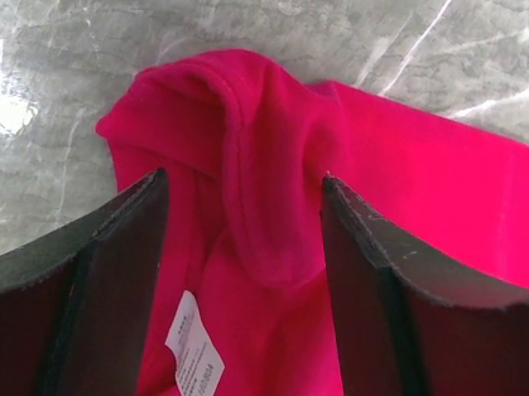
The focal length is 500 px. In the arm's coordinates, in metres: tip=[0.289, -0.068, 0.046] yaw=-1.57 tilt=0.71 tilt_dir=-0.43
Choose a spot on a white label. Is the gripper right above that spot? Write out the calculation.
White label: pixel (192, 357)
Where the gripper would land: (228, 167)
Offset right in the picture ≈ -0.015 m
Offset up in the picture ≈ -0.068 m
Picture right, in the arm's axes = (cos(yaw), sin(yaw)) = (cos(-1.57), sin(-1.57)) = (0.001, -1.000)
Picture up, in the arm's axes = (-sin(yaw), cos(yaw)) = (1.000, 0.001)
Move = offset right × picture right + offset up × picture up = -0.015 × (0.001, -1.000) + (-0.068) × (1.000, 0.001) = (-0.068, 0.015) m
Goal = tip + move = (0.289, -0.068) + (-0.068, 0.015) = (0.221, -0.053) m
Distance to move = √((-0.068)² + 0.015²) = 0.070 m
Lined up (within 0.02 m)? 0.070 ≥ 0.02, so no
